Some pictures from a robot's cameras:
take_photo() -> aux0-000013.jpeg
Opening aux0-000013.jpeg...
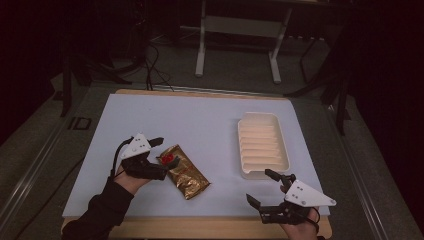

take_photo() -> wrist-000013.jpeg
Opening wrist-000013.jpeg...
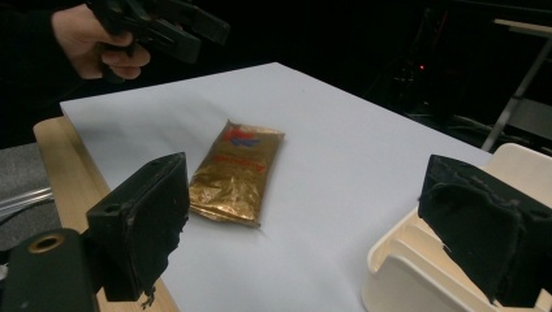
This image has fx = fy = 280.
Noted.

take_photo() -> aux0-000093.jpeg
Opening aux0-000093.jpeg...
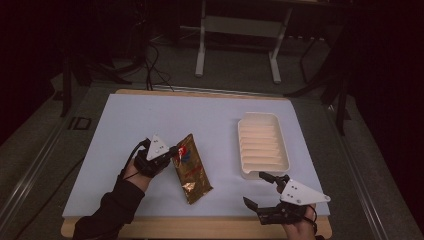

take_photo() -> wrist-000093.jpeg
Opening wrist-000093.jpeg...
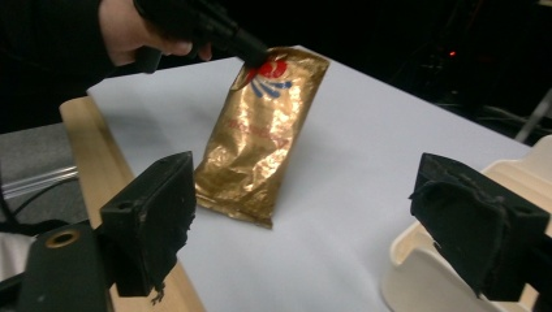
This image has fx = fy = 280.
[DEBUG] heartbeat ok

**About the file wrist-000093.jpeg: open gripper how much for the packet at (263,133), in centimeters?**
8.6 centimeters

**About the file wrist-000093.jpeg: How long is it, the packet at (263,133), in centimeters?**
18.7 centimeters

